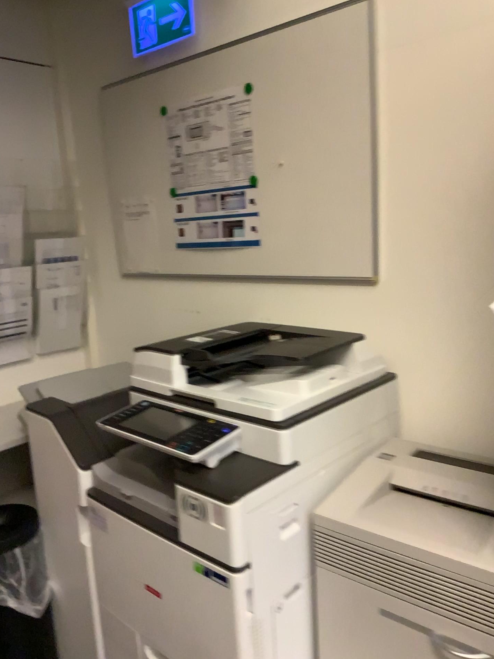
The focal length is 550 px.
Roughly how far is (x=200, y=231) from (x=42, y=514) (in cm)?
108

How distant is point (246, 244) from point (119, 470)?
0.83m

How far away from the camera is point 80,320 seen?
250 cm

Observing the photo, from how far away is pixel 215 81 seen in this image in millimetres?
1806

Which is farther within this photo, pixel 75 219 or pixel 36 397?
pixel 75 219

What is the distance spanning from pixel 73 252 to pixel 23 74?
0.75 meters

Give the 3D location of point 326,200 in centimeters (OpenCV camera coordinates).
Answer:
(23, -38, 162)

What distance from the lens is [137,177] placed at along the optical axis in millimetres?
2142

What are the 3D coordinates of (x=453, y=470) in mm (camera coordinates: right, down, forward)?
(494, 336, 1327)

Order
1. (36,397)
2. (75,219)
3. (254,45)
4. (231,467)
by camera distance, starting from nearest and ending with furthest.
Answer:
(231,467)
(254,45)
(36,397)
(75,219)

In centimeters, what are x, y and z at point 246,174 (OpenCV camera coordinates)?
(0, -50, 179)

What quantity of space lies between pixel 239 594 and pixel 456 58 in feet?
4.32

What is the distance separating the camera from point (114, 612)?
4.94ft

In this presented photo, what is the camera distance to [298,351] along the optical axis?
1488mm

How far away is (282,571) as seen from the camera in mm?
1263

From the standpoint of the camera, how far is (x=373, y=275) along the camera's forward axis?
5.17 ft

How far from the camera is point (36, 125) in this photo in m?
2.33

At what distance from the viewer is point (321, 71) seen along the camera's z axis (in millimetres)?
1552

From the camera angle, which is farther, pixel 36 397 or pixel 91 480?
pixel 36 397

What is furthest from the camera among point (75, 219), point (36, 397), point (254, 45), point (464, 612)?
point (75, 219)

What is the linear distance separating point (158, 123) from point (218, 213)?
43cm

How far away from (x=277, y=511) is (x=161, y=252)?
1.26 metres

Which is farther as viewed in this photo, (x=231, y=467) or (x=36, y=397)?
(x=36, y=397)
